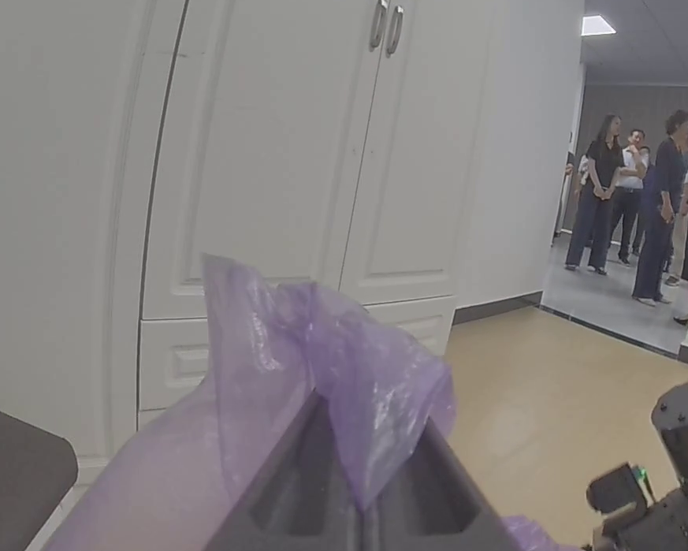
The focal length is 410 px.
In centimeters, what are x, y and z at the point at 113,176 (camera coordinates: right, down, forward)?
(-35.2, -13.4, 56.1)

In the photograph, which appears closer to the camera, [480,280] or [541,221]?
[480,280]

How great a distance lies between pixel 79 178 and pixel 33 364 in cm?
31.9

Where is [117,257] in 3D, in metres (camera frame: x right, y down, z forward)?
(-0.358, -0.015, 0.610)

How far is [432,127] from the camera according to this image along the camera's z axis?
88.2 centimetres

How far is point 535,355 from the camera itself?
1871 millimetres

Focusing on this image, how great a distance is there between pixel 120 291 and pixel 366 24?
667mm

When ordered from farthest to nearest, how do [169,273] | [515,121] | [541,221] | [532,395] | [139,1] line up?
[541,221] → [515,121] → [532,395] → [169,273] → [139,1]

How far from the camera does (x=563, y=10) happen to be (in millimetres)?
1952

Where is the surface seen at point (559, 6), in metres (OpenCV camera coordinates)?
(1.318, -1.551, 1.905)

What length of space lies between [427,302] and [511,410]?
2.168 ft

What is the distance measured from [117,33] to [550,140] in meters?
2.392

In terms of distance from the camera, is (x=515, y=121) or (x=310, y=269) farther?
(x=515, y=121)

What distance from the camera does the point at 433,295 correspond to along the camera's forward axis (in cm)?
107.3

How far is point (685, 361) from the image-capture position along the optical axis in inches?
72.29

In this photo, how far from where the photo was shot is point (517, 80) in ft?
6.104

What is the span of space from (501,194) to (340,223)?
1521mm

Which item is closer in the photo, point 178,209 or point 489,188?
point 178,209

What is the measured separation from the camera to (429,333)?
1.097 metres

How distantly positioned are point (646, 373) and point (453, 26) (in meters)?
1.861

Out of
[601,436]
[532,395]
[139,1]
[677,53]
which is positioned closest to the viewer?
[139,1]

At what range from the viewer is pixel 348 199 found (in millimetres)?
821

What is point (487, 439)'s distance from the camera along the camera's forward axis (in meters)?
1.235
